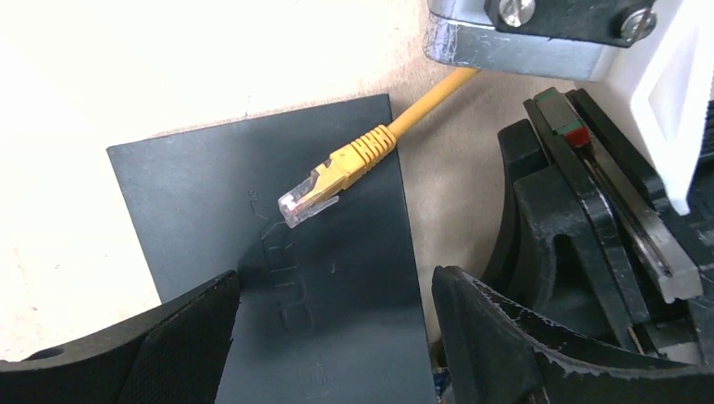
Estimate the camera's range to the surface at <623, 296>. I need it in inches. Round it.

About 4 inches.

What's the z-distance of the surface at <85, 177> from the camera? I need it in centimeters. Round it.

The camera is 16 centimeters from the surface at <85, 177>.

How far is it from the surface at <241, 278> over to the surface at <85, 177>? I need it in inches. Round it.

Looks like 3 inches.

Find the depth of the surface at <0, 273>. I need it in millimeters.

About 171 millimeters from the camera.

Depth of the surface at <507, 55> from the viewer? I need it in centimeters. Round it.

The depth is 8 centimeters.

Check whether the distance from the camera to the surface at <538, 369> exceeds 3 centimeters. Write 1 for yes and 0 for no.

1

